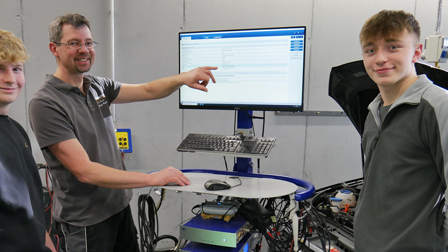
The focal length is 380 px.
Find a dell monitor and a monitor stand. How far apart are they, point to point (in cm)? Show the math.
Dell monitor: pixel (246, 68), depth ≈ 169.2 cm
Monitor stand: pixel (245, 132), depth ≈ 174.7 cm
Gap in the image plane ≈ 28.3 cm
Depth gap = 174.7 − 169.2 = 5.5 cm
Total distance = √(gap in the image plane² + depth gap²) = √(28.3² + 5.5²) = 28.8 cm
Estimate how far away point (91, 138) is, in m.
1.51
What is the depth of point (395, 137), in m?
1.18
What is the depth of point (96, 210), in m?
1.50
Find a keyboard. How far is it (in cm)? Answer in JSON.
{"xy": [228, 145], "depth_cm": 164.6}
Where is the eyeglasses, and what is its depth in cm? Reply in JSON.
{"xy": [80, 44], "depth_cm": 152.9}
